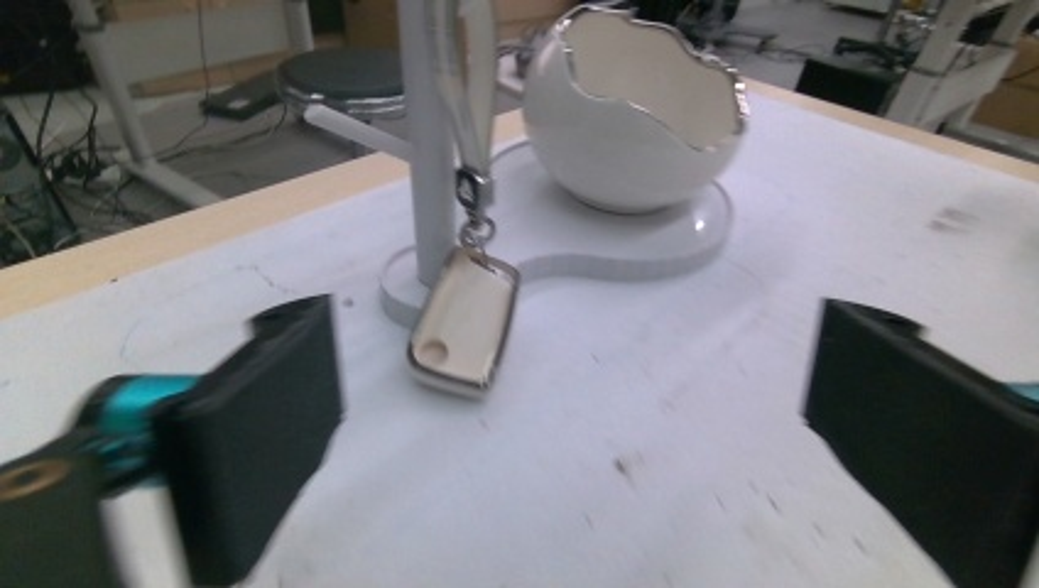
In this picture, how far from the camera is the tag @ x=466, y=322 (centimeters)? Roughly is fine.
I'd estimate 24 cm.
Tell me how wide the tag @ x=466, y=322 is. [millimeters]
About 39 mm.
